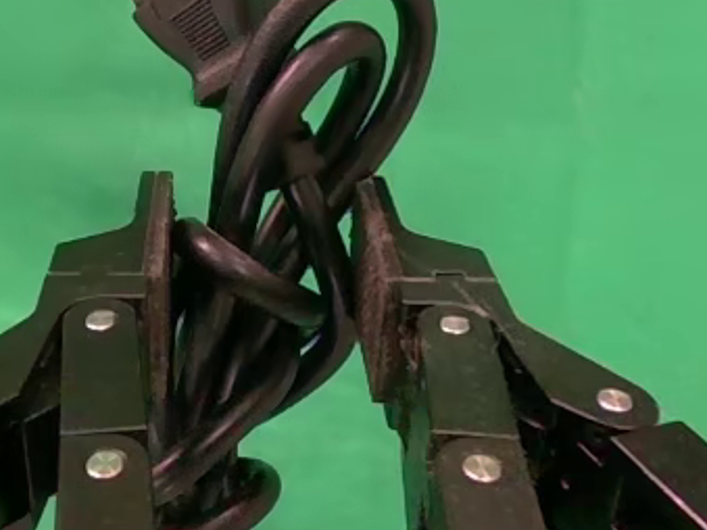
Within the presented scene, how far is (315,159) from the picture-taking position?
158 mm

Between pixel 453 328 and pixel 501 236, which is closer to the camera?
pixel 453 328

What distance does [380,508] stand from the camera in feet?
0.959

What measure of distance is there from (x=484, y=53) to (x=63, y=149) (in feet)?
0.440

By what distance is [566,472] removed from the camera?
4.63 inches

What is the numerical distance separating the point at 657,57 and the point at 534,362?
0.206 metres

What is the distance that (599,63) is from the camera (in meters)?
0.296

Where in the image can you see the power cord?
(293,157)

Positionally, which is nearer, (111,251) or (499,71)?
(111,251)

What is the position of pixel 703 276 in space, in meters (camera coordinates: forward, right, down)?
(0.306, 0.108, 0.003)

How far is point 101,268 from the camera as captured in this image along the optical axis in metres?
0.132

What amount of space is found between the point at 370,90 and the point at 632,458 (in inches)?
3.04

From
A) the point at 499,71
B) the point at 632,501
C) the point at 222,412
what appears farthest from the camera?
the point at 499,71

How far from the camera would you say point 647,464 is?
0.344 ft

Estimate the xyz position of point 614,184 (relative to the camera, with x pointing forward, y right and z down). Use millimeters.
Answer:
(299, 80, -26)

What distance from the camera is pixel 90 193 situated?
269 millimetres

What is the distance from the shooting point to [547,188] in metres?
0.295

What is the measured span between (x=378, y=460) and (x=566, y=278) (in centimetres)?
8.2
